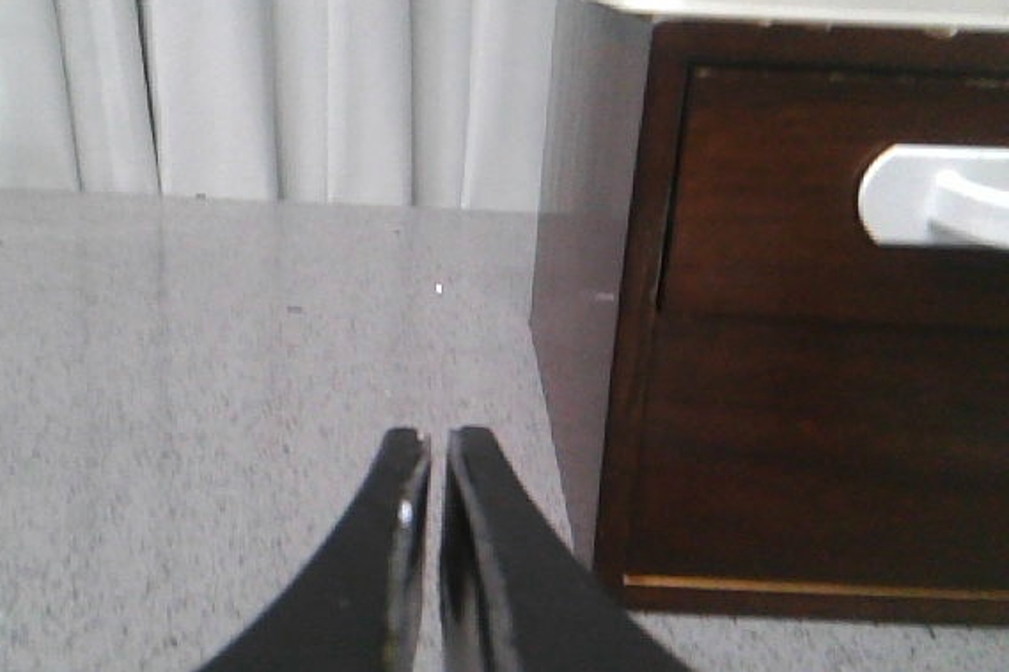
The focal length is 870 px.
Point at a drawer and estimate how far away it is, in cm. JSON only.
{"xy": [779, 144], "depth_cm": 26.8}
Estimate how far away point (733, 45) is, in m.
0.258
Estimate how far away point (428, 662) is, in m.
0.306
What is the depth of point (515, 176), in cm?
83.1
